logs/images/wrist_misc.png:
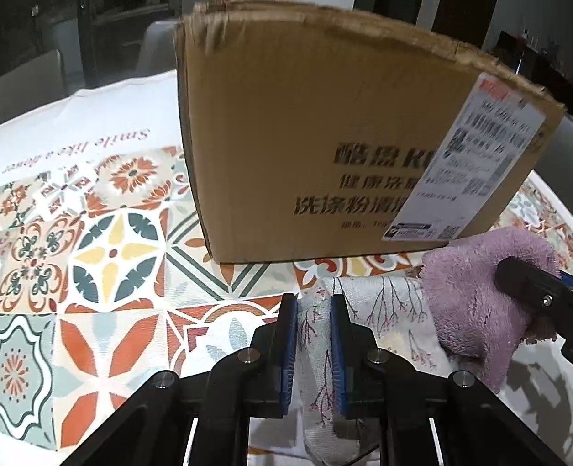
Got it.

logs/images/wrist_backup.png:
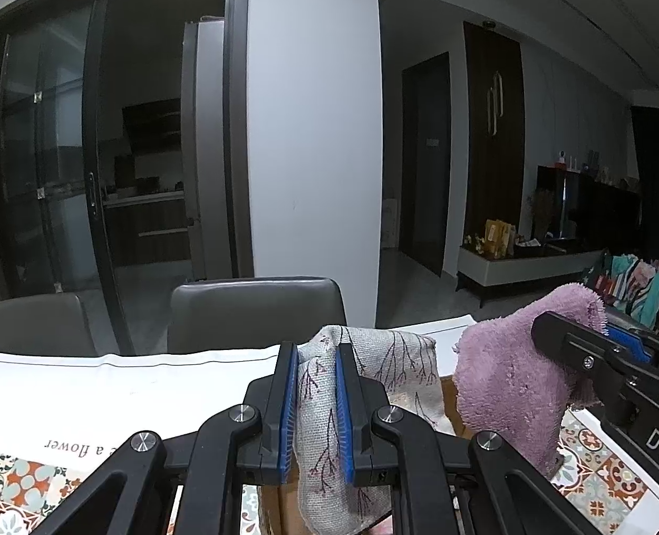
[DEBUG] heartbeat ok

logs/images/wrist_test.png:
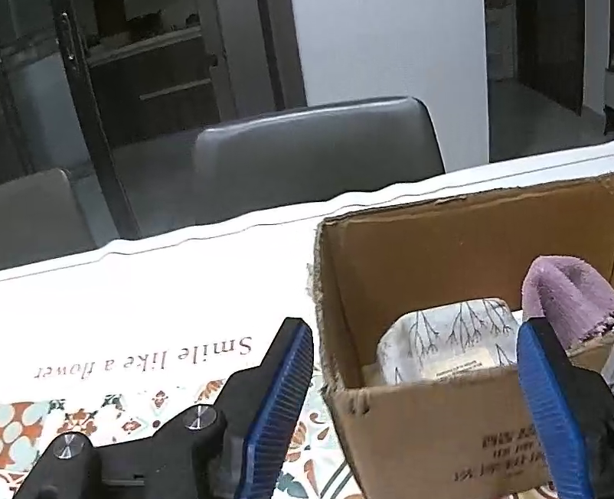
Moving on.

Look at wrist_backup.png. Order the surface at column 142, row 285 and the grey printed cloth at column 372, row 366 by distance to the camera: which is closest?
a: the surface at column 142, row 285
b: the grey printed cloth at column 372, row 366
b: the grey printed cloth at column 372, row 366
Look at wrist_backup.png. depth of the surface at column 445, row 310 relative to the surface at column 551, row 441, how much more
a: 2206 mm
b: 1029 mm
a: 2206 mm
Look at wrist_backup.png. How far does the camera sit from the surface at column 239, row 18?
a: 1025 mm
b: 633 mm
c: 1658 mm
a: 1025 mm
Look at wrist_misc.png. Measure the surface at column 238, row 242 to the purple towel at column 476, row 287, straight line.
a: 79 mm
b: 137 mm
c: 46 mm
b: 137 mm
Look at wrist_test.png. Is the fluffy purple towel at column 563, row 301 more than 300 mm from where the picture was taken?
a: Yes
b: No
b: No
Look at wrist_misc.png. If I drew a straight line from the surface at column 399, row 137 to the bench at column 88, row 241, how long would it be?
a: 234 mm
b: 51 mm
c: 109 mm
a: 234 mm
